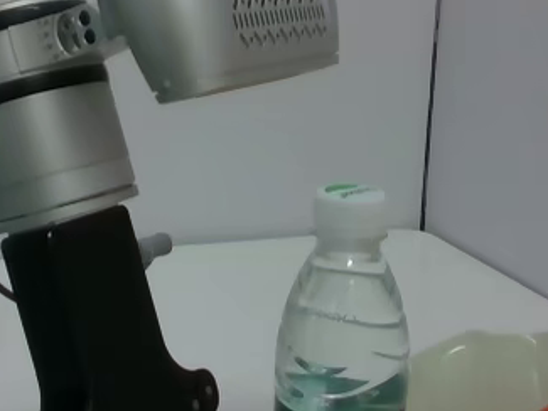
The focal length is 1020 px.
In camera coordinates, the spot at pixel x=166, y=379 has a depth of 365 millimetres.
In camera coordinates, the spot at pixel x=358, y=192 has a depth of 445 millimetres.
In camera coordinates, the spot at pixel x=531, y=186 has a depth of 863 millimetres.
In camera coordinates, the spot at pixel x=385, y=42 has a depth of 964 millimetres.
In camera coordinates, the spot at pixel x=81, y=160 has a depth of 349 millimetres.
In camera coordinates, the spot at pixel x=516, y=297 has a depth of 851 millimetres.
